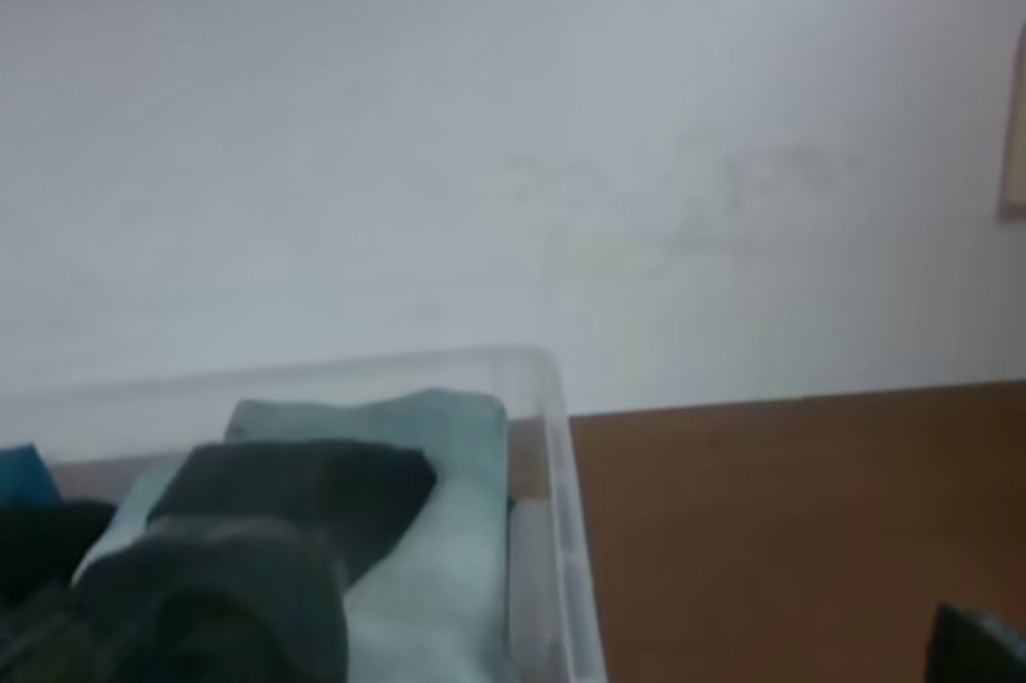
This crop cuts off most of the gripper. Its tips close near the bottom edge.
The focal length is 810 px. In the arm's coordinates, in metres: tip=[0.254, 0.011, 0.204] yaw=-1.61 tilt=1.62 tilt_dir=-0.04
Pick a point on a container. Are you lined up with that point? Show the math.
Container: pixel (110, 429)
Going straight down, the gripper lands: below the picture
Error right in the picture ≈ -0.221 m
Error up in the picture ≈ 0.319 m
Picture right, in the arm's axes = (cos(yaw), sin(yaw)) = (cos(-1.61), sin(-1.61)) = (-0.039, -0.999)
Picture up, in the arm's axes = (-sin(yaw), cos(yaw)) = (0.999, -0.039)
Move = error right * picture right + error up * picture up = -0.221 * (-0.039, -0.999) + 0.319 * (0.999, -0.039) = (0.327, 0.208) m
New position = tip + move = (0.254, 0.011) + (0.327, 0.208) = (0.581, 0.219) m
Distance to move = sqrt(0.327^2 + 0.208^2) = 0.388 m
Lined up (within 0.02 m)? 0.388 >= 0.02, so no
